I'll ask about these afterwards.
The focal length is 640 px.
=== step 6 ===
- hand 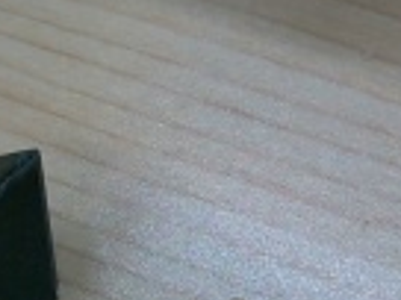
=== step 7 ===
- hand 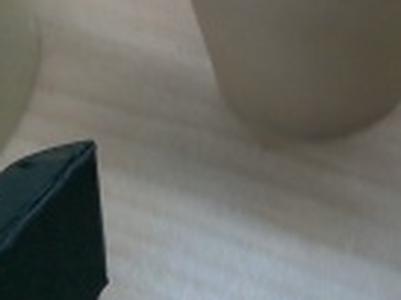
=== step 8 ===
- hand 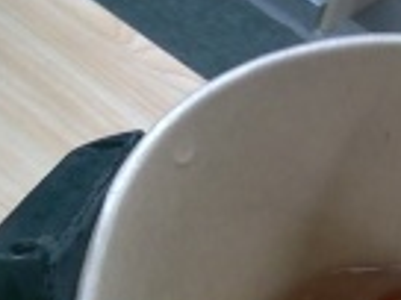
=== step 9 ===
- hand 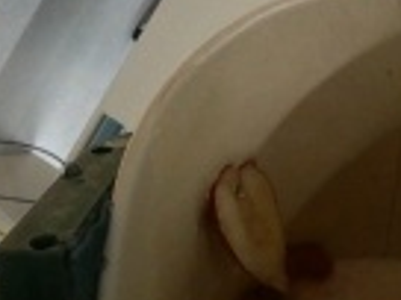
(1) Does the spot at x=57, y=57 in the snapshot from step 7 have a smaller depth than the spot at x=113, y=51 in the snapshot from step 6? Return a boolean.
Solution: False
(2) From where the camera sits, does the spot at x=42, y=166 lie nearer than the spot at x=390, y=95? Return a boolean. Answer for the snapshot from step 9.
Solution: False
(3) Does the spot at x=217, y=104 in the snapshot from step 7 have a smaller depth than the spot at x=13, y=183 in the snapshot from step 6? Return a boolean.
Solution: False
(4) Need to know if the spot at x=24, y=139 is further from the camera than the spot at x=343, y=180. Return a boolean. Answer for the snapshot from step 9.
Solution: True
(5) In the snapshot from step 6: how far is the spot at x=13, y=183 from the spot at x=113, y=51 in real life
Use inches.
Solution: 2 in.
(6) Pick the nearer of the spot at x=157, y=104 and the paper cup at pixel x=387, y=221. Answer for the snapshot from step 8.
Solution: The paper cup at pixel x=387, y=221.
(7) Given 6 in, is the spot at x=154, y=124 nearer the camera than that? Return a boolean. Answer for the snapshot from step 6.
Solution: True
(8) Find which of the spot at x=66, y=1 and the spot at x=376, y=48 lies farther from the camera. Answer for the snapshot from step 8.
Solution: The spot at x=66, y=1.
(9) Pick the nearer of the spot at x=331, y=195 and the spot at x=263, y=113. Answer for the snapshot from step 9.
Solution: The spot at x=263, y=113.
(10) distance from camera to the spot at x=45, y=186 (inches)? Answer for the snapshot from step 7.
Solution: 3 in.
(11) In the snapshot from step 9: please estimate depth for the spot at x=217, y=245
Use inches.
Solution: 4 in.
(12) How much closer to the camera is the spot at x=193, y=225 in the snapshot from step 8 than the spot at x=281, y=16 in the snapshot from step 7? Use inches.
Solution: 1 in.
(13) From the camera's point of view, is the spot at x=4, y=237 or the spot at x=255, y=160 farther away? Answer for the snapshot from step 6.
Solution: The spot at x=255, y=160.
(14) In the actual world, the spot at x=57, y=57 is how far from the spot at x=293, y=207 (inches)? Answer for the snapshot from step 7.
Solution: 3 in.
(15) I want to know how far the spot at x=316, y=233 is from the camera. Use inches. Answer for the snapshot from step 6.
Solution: 4 in.
